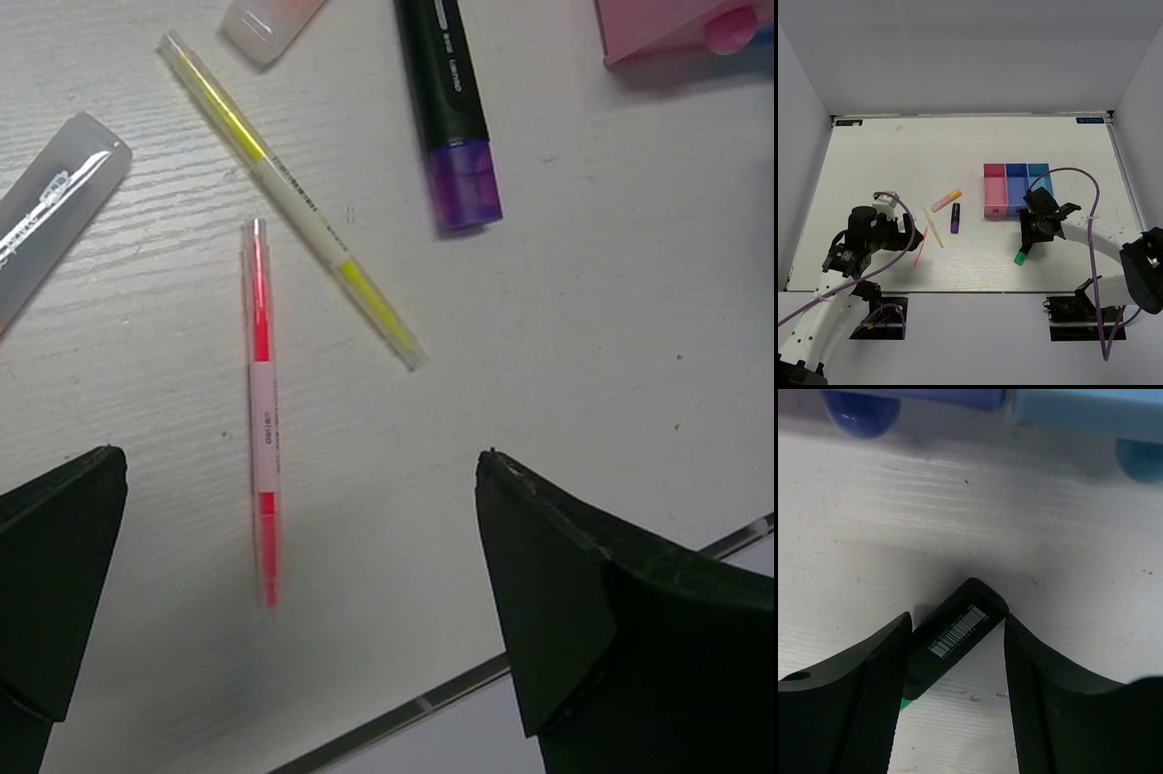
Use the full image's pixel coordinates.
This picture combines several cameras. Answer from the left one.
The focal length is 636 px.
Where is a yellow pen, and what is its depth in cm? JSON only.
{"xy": [300, 210], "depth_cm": 23.8}
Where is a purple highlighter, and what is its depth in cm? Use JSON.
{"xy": [454, 113], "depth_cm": 24.7}
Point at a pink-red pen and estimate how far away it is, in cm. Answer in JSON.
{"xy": [262, 420], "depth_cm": 23.6}
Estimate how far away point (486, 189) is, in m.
0.253
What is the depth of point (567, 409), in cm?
29.0
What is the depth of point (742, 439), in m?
0.332
